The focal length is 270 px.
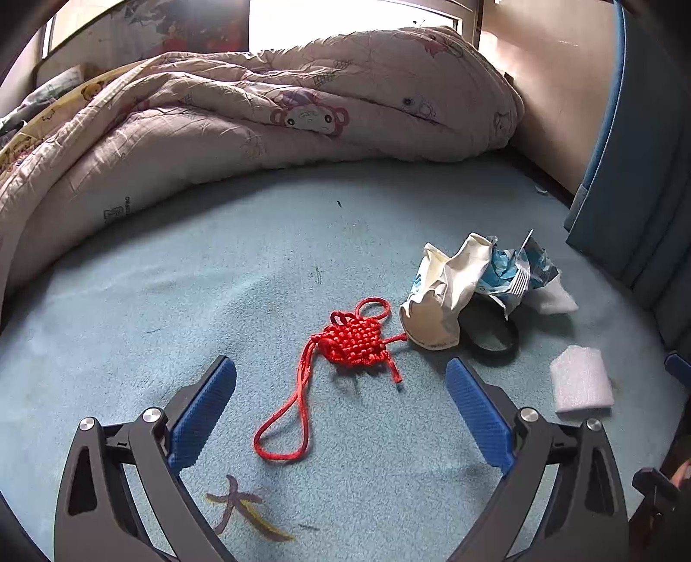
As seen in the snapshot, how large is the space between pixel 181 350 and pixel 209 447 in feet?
0.227

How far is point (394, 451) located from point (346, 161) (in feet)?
1.257

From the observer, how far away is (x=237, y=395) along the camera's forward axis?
0.136m

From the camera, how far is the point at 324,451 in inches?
4.63

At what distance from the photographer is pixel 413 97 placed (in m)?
0.296

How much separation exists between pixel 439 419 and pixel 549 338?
0.124 metres

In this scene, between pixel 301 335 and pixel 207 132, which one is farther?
pixel 207 132

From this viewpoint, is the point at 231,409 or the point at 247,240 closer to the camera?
the point at 231,409

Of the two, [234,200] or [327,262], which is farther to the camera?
[234,200]

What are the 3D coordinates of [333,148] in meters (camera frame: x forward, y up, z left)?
(0.352, 0.204, 0.015)

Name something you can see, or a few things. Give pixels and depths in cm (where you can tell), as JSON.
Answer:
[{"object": "quilt", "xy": [258, 121], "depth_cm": 29.8}, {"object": "crushed paper cup", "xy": [440, 298], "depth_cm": 13.9}, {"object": "black ring", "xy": [492, 337]}, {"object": "crumpled blue wrapper", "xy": [518, 268], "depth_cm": 16.1}]

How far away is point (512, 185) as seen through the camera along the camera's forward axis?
15.26 inches

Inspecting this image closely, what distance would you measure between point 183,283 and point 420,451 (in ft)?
0.687

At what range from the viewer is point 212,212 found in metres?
0.270

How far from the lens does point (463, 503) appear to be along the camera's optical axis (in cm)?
9.4

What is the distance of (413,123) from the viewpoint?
1.055ft

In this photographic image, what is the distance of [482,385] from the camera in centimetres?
8.6

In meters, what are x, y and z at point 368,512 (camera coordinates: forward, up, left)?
(0.095, -0.108, -0.012)
